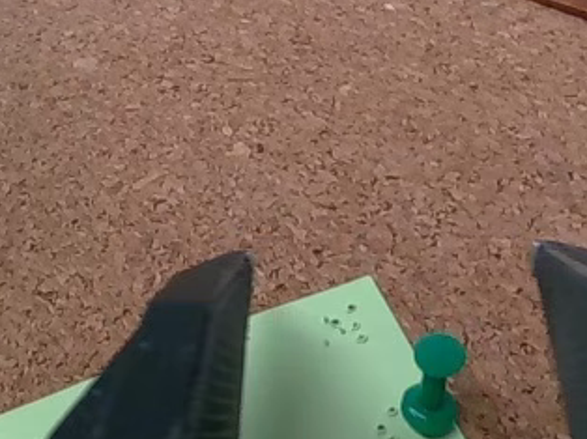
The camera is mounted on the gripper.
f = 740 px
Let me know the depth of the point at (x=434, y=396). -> 0.097 m
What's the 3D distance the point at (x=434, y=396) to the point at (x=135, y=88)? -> 0.102 m
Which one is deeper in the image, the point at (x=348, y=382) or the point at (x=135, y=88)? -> the point at (x=135, y=88)
